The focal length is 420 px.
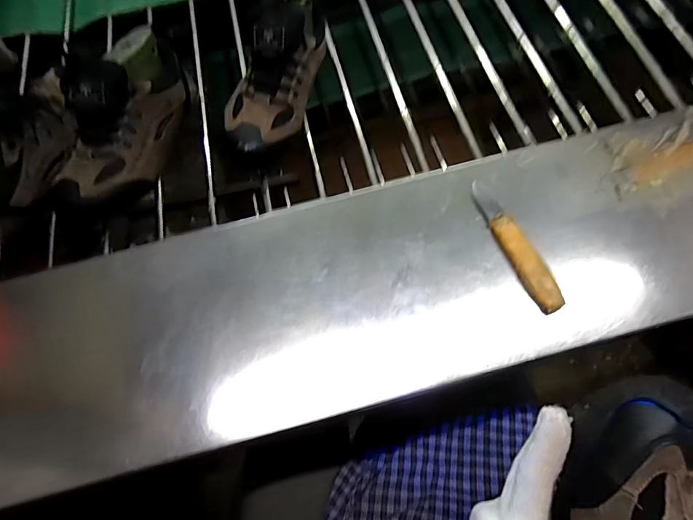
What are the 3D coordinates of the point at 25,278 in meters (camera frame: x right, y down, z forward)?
(-0.403, 0.023, 0.521)

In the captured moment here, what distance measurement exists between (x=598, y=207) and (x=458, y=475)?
344 mm

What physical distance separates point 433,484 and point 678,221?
15.63 inches

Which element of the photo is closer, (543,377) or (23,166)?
(23,166)

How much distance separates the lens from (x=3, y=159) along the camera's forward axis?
49.6cm

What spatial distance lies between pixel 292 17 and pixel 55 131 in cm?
34.0

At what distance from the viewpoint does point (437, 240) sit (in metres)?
0.456

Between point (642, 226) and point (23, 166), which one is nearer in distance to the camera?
point (642, 226)

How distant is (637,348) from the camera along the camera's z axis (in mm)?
1057

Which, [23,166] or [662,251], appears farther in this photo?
[23,166]

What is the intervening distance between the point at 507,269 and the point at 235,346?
29.2cm

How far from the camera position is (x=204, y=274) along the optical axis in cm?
45.5

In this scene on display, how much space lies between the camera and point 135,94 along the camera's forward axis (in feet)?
1.661

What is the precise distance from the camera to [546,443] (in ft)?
0.963

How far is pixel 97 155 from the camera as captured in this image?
0.498 metres

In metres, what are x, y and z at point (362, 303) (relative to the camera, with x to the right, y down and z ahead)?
(0.016, 0.045, 0.434)

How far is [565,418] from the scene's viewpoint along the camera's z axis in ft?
0.963

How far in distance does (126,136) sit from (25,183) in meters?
0.140

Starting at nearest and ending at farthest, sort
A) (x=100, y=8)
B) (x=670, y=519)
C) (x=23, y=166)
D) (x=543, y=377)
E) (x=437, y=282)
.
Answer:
(x=670, y=519)
(x=437, y=282)
(x=23, y=166)
(x=100, y=8)
(x=543, y=377)

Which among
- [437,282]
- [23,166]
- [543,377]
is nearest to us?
[437,282]

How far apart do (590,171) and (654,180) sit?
66 mm

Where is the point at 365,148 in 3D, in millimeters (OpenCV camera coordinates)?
(25, -150, 558)

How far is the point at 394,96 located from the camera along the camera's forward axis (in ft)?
1.956
